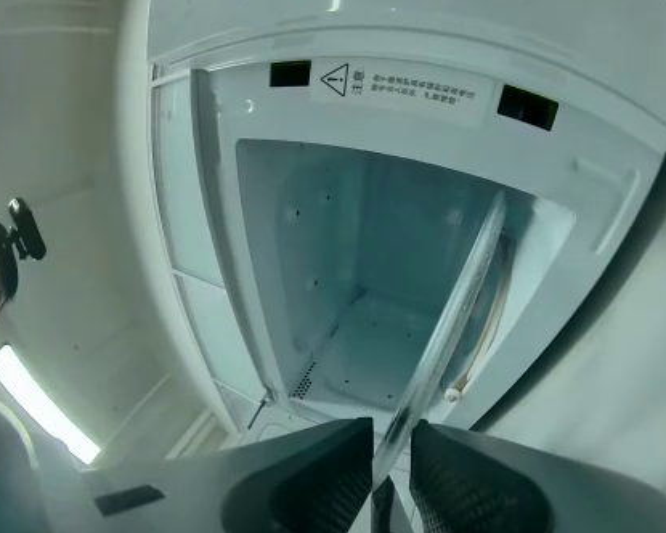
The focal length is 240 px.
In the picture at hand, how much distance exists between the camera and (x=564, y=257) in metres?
0.077

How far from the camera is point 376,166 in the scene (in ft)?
1.123

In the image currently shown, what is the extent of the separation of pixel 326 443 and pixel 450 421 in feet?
0.525

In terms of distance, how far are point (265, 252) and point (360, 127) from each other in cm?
11.6

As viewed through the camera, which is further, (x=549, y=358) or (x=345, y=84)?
(x=549, y=358)

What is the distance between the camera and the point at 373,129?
0.095 m

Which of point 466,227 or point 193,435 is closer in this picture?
point 466,227

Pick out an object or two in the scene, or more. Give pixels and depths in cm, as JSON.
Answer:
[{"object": "warning label", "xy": [408, 84], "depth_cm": 8.1}, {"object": "cavity floor", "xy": [368, 336], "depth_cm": 37.6}]

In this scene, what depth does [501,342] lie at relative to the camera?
11.3cm

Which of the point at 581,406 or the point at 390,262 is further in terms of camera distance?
the point at 390,262

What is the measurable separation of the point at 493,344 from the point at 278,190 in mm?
184

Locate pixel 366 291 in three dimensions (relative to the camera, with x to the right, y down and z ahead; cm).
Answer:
(6.3, 4.6, 45.3)

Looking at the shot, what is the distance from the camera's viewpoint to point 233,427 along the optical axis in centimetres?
252.4

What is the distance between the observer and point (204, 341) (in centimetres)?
184.7

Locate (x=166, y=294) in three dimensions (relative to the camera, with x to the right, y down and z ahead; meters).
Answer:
(-1.317, 0.182, 1.794)

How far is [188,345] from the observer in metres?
1.998

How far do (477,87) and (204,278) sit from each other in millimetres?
1654

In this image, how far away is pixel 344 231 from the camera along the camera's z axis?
35.3 cm
